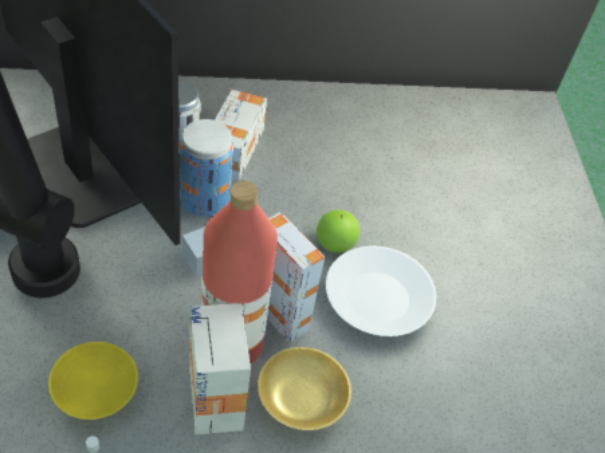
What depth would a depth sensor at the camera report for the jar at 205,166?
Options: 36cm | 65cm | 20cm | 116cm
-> 116cm
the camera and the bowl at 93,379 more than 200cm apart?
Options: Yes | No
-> No
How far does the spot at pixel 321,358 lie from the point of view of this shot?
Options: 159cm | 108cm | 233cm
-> 108cm
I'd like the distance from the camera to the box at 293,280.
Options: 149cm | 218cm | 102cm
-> 102cm
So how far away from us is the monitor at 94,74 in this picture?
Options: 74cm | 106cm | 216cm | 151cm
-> 106cm
